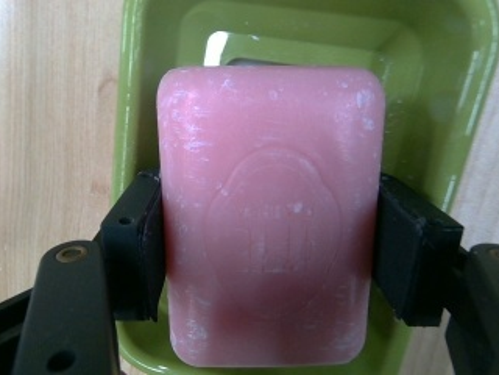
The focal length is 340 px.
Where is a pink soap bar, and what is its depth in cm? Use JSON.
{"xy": [272, 128], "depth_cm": 7.1}
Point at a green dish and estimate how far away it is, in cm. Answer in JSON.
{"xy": [423, 42], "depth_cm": 9.9}
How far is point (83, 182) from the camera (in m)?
0.139
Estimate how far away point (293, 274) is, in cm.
7.8
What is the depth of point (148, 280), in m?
0.073
